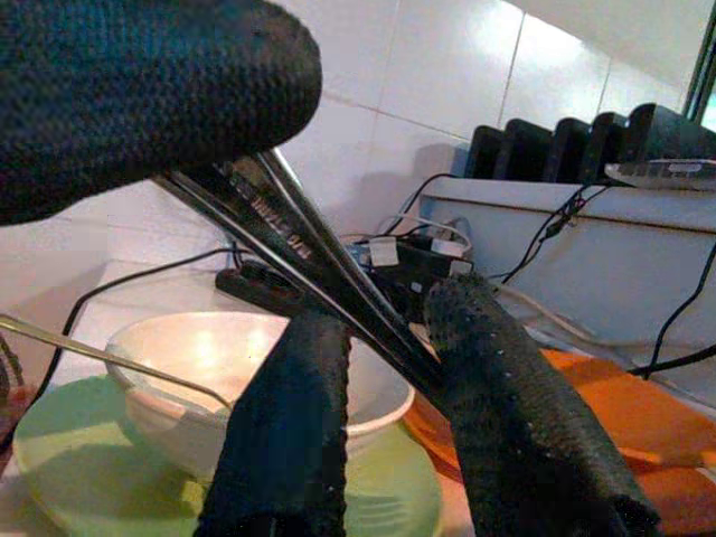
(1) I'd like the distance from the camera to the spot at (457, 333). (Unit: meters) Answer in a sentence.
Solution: The camera sees the spot at (457, 333) at a depth of 0.08 meters.
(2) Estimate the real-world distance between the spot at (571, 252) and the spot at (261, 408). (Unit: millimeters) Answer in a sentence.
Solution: In the real scene, the spot at (571, 252) and the spot at (261, 408) are separated by 587 millimeters, point to point.
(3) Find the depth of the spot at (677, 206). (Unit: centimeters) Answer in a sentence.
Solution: The depth of the spot at (677, 206) is 45 centimeters.
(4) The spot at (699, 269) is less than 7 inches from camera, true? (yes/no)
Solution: no
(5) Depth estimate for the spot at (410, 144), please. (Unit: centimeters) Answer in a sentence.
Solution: From the viewpoint of this photo, the spot at (410, 144) is 88 centimeters away.
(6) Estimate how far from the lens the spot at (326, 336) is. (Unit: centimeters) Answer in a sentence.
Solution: The camera sees the spot at (326, 336) at a depth of 8 centimeters.
